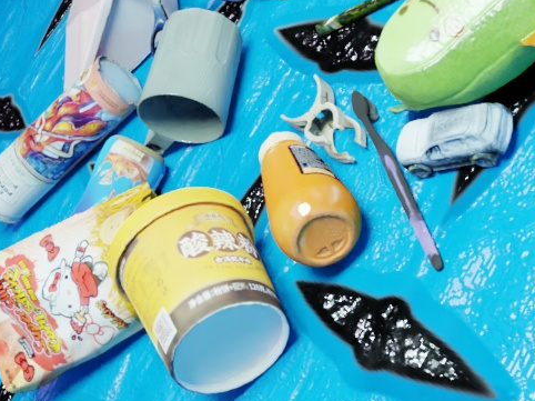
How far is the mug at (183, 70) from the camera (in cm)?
98.2
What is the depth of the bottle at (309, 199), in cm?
78.9
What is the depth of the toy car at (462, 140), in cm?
71.1
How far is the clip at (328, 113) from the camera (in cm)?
82.7
